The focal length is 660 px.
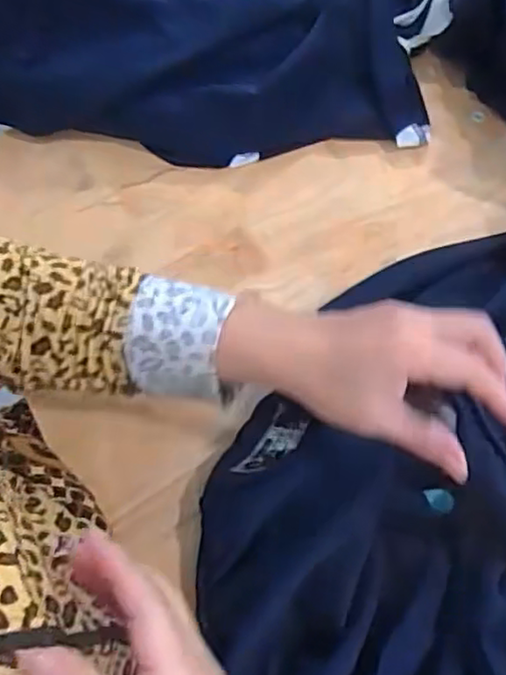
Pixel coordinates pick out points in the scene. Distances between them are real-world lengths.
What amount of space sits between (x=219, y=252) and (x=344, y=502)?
232 millimetres

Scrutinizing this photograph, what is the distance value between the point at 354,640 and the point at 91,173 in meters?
0.417

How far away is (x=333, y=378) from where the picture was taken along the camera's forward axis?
0.360 m

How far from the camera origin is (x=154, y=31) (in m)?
0.545

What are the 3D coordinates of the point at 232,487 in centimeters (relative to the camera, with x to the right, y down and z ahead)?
(-1.1, 9.4, 44.3)

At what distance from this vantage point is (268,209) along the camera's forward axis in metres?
0.553

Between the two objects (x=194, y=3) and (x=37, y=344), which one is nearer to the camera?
(x=37, y=344)

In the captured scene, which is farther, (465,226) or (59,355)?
(465,226)

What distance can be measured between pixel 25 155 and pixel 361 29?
0.316 metres

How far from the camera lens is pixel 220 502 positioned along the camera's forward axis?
445 millimetres

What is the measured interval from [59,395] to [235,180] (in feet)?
0.728

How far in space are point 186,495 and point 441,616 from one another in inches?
7.33

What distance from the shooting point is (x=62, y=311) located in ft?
1.334

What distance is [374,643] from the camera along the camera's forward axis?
399mm

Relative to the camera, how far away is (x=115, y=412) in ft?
1.671

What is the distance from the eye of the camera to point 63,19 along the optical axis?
1.743ft

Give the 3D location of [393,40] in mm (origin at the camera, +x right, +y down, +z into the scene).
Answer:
(127, -271, 561)

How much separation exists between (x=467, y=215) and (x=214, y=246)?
8.35 inches

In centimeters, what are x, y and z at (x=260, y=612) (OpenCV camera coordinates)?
(0.7, 15.6, 40.6)

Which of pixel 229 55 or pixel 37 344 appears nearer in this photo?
pixel 37 344

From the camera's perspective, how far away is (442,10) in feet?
1.795
